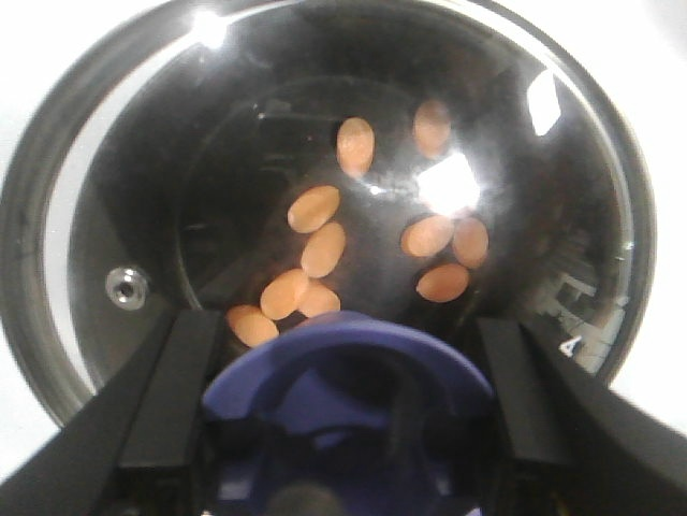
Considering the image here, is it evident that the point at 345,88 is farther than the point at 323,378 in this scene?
Yes

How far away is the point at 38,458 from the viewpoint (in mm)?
71

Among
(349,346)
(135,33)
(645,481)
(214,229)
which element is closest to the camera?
(645,481)

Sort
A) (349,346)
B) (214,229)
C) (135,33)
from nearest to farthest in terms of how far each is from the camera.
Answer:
(349,346) < (135,33) < (214,229)

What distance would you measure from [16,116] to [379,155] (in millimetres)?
161

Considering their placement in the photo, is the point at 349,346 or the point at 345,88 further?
the point at 345,88

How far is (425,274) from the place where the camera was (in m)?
0.253

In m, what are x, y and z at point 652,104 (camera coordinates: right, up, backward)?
(0.147, 0.061, -0.253)

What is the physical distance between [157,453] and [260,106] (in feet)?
0.599

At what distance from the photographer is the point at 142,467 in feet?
0.239

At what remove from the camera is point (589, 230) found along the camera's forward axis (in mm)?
235

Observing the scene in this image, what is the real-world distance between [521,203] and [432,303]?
6.3 cm

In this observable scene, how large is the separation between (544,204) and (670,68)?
0.300 ft

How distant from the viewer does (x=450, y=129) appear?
243 millimetres

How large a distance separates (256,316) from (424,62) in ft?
0.452

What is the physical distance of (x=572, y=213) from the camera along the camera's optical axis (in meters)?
0.236

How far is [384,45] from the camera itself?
22.8cm

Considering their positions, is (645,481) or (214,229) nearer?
(645,481)

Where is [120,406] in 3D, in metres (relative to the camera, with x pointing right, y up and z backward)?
(-0.034, -0.026, -0.081)

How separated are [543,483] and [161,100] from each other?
0.658 ft

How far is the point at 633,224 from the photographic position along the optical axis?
23.1 cm

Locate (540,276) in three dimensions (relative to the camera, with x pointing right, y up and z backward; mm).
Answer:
(90, -20, -243)

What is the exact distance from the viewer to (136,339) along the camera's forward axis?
0.237 m
